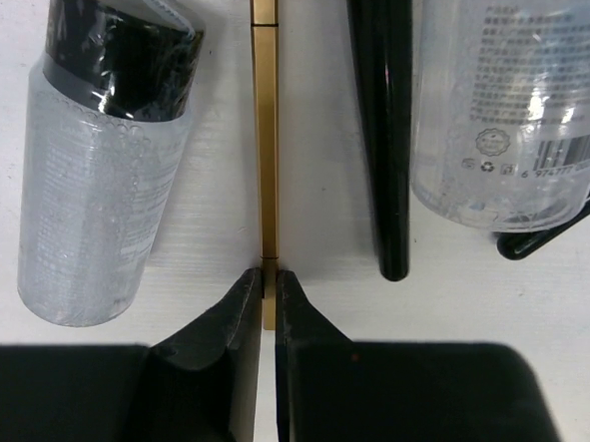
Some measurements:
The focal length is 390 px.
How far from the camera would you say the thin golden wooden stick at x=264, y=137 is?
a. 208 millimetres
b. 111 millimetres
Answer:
b. 111 millimetres
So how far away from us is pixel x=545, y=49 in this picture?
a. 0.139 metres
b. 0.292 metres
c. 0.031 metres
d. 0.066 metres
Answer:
d. 0.066 metres
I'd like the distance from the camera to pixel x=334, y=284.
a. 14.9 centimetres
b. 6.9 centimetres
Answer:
a. 14.9 centimetres
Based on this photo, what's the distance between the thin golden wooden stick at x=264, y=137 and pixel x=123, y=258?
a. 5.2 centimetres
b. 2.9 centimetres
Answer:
a. 5.2 centimetres
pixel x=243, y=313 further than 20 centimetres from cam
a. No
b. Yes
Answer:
a. No
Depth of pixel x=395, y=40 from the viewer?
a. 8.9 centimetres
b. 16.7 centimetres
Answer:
a. 8.9 centimetres
